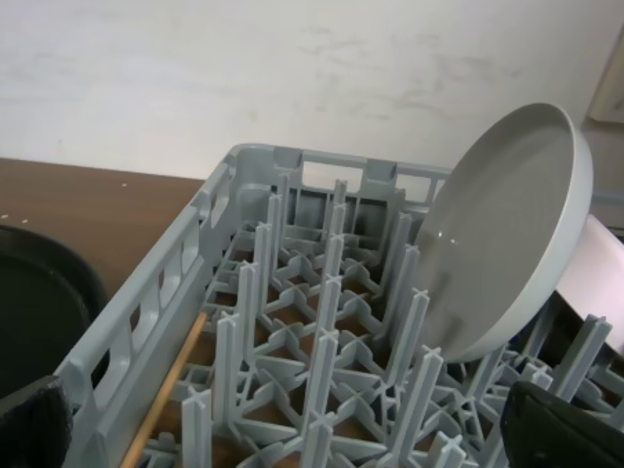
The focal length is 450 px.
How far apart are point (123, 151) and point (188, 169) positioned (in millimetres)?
93

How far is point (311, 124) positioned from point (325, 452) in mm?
467

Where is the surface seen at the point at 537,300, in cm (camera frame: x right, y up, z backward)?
(11.2, -3.3, -23.0)

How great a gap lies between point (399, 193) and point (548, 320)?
7.25 inches

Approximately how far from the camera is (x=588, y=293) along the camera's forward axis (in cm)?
31.1

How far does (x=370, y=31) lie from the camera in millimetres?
538

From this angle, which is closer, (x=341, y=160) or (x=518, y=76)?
(x=341, y=160)

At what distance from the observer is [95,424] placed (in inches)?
7.89

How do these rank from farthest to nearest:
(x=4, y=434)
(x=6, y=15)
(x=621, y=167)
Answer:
(x=621, y=167)
(x=6, y=15)
(x=4, y=434)

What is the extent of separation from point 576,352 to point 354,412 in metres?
0.141

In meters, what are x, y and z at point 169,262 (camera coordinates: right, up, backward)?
(-0.095, -0.019, -0.290)

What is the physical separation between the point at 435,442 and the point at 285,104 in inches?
18.63

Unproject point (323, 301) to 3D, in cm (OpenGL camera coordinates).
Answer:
(0.7, -4.2, -28.0)

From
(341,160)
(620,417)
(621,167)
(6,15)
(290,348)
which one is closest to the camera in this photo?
(620,417)

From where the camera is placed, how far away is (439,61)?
554mm

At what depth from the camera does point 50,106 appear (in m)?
0.580

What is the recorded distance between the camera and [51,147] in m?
0.607

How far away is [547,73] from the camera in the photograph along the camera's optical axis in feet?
1.838

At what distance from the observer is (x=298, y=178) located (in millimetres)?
480

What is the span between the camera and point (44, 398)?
8.2cm

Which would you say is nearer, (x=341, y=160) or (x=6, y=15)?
(x=341, y=160)

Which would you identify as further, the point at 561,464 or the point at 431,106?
the point at 431,106

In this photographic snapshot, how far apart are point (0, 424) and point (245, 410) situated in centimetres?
22.4
